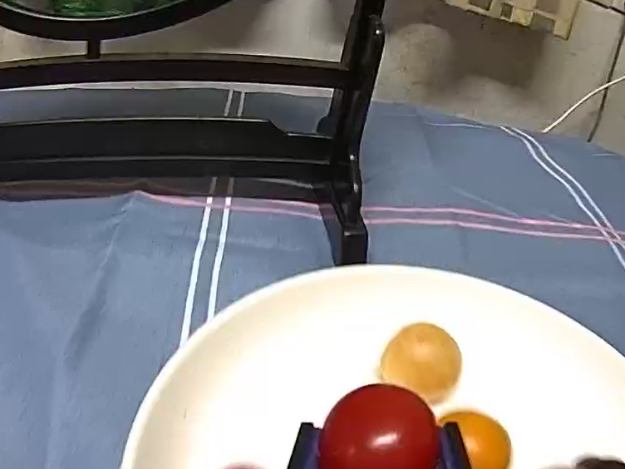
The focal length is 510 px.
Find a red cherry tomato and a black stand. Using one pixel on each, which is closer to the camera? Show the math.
Red cherry tomato: at (378, 436), depth ≈ 10.7 cm
Black stand: at (134, 144), depth ≈ 29.4 cm
Comparison: 10.7 < 29.4
Closer: red cherry tomato
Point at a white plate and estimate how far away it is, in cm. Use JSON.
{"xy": [277, 357], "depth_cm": 22.7}
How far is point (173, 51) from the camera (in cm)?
82.4
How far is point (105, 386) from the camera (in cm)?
20.6
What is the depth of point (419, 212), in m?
0.364
